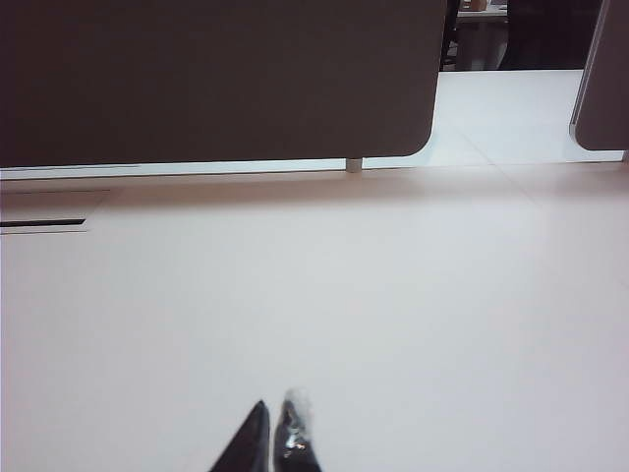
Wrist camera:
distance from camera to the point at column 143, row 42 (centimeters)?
Around 53 cm.
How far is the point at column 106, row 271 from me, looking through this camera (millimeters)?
Close to 417 mm.
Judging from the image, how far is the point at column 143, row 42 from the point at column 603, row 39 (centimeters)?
It comes to 56 cm.
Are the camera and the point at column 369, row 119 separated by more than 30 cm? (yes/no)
Yes.
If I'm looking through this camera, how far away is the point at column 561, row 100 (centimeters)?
Close to 99 cm.
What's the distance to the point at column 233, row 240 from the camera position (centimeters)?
Its depth is about 47 cm.
